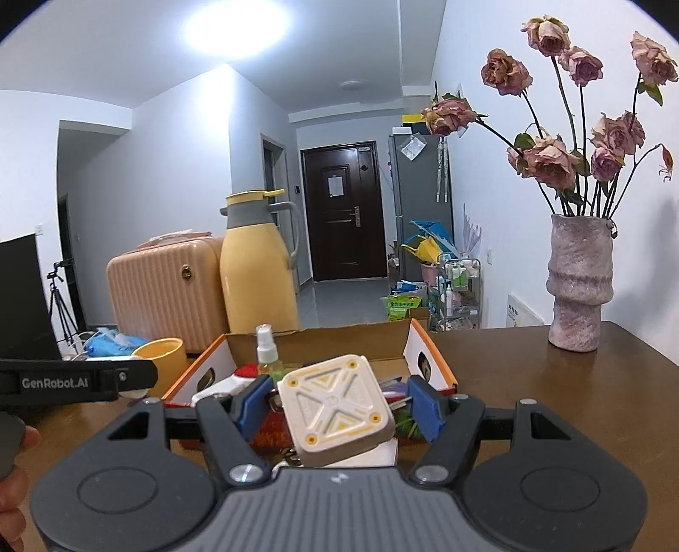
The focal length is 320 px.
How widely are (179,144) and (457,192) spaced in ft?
8.93

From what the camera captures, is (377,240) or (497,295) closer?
(497,295)

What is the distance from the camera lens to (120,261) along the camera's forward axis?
0.57 metres

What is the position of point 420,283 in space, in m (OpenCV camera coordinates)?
(0.754, -0.224, 2.923)

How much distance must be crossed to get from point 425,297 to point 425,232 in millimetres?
576

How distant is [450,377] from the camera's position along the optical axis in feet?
1.04

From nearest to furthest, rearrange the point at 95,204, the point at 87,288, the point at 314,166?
1. the point at 95,204
2. the point at 87,288
3. the point at 314,166

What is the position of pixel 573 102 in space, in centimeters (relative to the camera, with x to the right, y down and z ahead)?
(65.7, -57.4, 56.2)

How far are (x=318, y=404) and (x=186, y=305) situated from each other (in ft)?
1.79

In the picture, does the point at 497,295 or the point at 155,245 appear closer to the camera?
the point at 155,245

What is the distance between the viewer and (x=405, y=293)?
113.20 inches

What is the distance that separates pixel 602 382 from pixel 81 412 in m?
0.86

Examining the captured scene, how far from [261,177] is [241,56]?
143.9 cm

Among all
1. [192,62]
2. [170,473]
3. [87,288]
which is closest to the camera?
[170,473]

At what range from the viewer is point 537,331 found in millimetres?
571

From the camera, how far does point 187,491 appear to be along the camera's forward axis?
0.05m

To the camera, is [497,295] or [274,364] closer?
[274,364]

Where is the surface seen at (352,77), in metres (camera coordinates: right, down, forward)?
(0.138, -2.754, 3.070)

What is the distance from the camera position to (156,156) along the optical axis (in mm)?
2656

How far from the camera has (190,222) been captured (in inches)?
109.73

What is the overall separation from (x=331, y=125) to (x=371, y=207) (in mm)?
1463

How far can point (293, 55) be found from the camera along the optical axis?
7.905ft

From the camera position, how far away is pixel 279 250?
22.35 inches
